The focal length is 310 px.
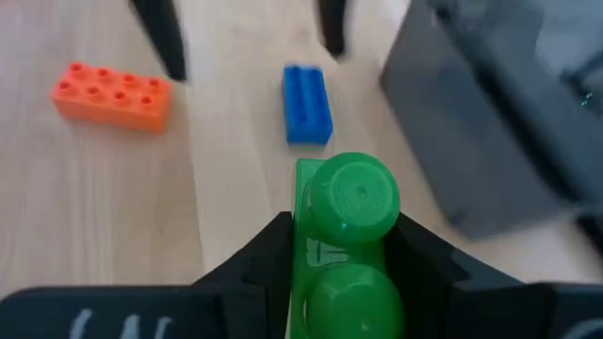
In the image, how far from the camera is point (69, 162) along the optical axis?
18.7 cm

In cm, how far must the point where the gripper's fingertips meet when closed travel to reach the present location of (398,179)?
14.4

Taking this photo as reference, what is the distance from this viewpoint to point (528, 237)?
9.42 inches

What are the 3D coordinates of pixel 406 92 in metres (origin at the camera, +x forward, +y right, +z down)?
(0.251, 0.085, -0.065)

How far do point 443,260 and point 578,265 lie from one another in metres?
0.26

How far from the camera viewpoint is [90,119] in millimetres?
201

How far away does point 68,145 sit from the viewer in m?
0.19

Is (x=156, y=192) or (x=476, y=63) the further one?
(x=476, y=63)

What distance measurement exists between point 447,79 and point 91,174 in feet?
0.77

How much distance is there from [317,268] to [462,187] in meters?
0.16

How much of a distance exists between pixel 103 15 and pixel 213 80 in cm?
11.0

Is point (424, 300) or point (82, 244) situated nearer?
point (424, 300)

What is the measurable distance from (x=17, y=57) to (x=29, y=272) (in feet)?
0.52

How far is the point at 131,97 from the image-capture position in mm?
197

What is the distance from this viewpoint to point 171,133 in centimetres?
21.3

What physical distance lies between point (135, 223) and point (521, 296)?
188 millimetres

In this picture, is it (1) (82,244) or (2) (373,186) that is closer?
(2) (373,186)

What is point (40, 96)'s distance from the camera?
20.4cm

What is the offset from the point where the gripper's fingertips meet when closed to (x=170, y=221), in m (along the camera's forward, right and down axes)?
(0.074, -0.091, 0.012)

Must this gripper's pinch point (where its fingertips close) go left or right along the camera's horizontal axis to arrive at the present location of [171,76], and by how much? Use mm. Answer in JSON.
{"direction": "left", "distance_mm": 50}

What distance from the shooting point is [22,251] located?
6.24 inches

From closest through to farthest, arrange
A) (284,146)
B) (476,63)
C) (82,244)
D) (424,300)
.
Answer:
(424,300) < (82,244) < (284,146) < (476,63)

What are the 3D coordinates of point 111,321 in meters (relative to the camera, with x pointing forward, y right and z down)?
(0.037, -0.023, 0.018)

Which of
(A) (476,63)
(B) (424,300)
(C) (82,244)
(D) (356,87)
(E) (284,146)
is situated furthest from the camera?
(A) (476,63)

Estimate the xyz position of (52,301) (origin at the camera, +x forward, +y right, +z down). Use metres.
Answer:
(0.036, -0.030, 0.015)

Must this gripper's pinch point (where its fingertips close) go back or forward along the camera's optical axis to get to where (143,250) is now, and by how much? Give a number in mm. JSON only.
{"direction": "forward", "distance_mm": 63}

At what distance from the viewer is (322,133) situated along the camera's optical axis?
0.732ft
